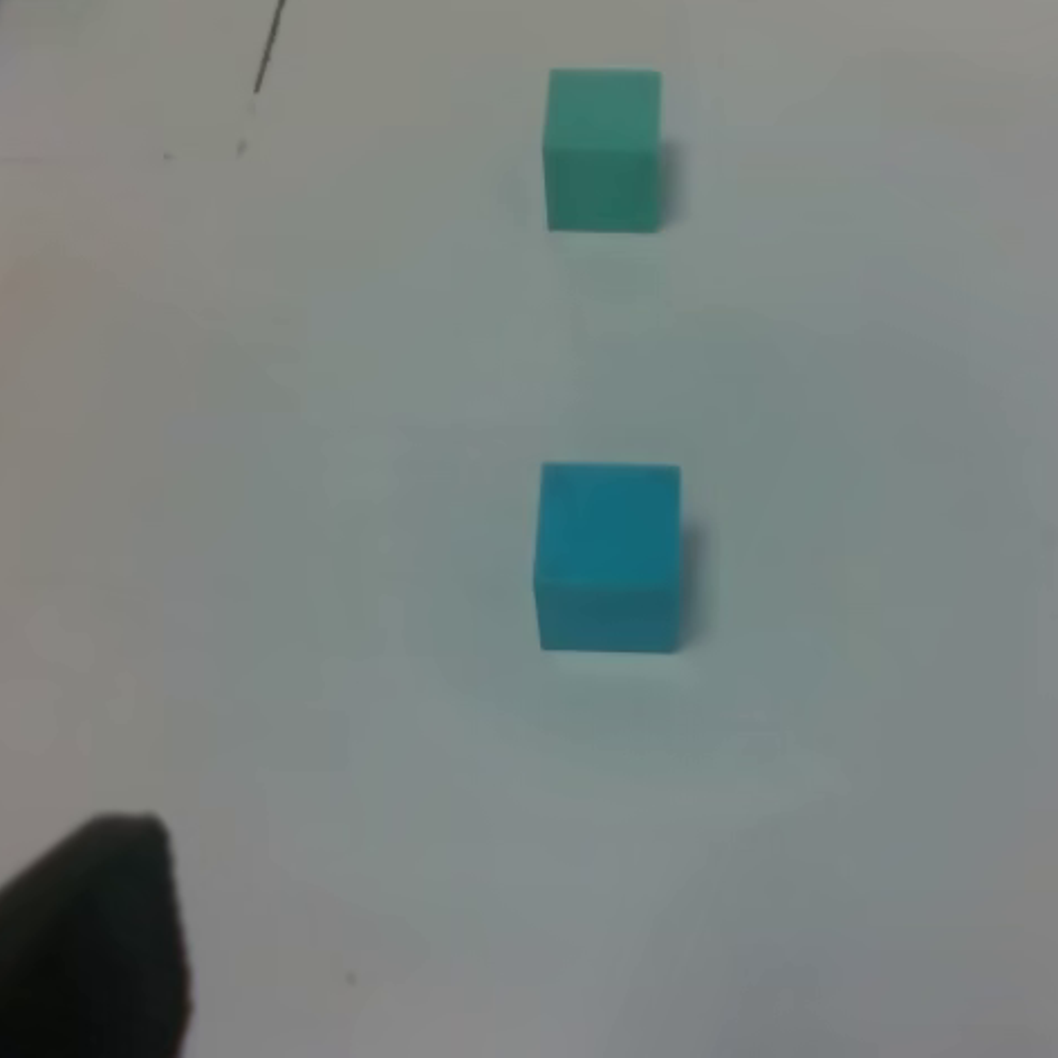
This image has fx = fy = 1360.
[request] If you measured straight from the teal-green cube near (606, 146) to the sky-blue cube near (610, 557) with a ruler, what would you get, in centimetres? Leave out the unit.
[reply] 17.2
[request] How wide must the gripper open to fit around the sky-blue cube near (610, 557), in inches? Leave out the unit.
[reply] 1.6
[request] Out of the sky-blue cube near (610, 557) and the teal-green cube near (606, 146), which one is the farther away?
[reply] teal-green cube
